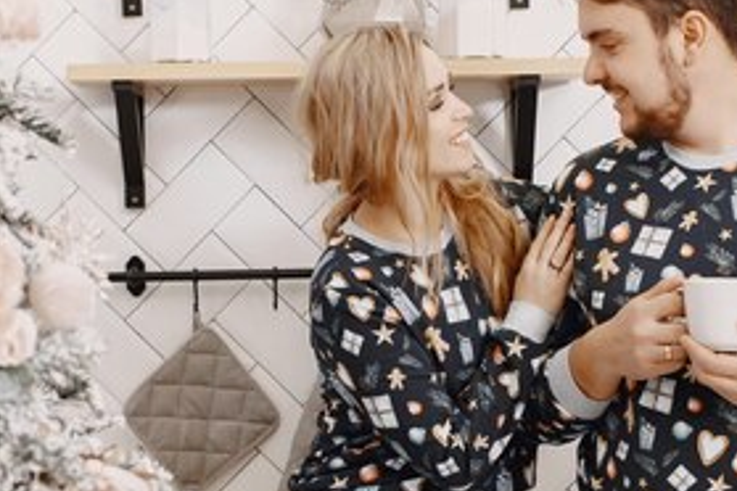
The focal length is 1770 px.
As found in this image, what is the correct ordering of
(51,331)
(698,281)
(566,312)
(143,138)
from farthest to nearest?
(143,138)
(566,312)
(698,281)
(51,331)

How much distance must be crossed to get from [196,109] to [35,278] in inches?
48.6

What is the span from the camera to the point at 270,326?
8.99ft

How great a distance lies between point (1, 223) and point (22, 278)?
0.34 ft

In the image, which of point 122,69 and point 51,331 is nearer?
point 51,331

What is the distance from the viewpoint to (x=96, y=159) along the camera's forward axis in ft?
8.99

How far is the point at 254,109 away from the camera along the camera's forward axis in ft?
8.98

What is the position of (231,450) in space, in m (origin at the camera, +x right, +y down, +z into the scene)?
(-0.21, 0.31, 2.71)

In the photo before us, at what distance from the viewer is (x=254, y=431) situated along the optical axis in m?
2.71

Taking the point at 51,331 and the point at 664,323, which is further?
the point at 664,323

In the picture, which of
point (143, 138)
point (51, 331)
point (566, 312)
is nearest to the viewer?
point (51, 331)

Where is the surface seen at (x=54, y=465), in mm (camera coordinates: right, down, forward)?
(-270, 190, 1521)

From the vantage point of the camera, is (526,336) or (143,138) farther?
(143,138)

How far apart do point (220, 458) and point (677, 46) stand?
987mm

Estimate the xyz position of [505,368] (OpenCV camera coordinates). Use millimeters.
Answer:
(172, 153, 2207)

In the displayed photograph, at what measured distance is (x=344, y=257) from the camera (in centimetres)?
224

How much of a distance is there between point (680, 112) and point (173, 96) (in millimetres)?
887

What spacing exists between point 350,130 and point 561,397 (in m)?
0.43

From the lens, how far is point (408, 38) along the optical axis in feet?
7.54

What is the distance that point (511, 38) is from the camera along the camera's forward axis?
106 inches

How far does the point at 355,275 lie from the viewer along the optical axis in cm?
221

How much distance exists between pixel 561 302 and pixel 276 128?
0.67 metres

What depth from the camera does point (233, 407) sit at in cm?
271
